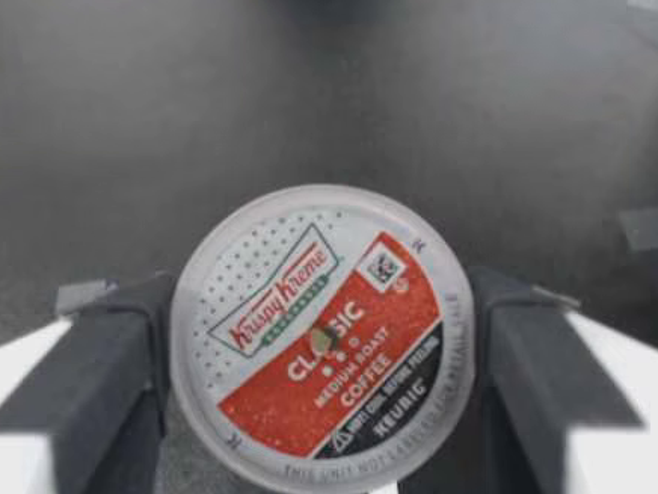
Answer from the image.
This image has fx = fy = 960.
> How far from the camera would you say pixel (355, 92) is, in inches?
It's roughly 16in from the lens.
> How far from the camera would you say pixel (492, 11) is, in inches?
It's roughly 17in from the lens.
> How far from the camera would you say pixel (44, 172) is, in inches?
It's roughly 16in from the lens.
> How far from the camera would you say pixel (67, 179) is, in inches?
It's roughly 15in from the lens.
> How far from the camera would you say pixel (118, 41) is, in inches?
It's roughly 18in from the lens.
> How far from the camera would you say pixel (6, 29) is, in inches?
It's roughly 18in from the lens.
